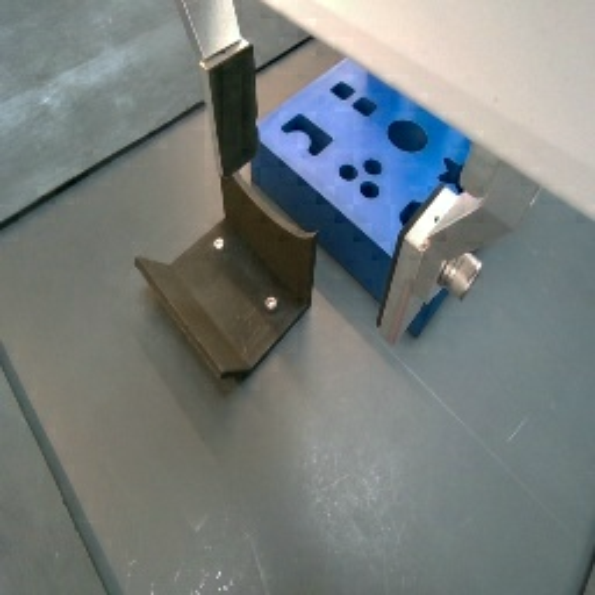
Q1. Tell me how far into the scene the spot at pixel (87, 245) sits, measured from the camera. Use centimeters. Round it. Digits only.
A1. 37

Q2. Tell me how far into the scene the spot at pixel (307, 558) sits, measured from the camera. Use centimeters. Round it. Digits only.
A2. 25

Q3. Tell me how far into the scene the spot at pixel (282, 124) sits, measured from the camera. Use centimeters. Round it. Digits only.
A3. 39

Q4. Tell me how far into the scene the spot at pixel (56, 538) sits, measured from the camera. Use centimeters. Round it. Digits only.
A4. 23

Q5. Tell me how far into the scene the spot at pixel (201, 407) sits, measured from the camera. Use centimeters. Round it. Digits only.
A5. 30

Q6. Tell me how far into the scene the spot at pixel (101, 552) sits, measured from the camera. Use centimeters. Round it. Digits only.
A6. 25

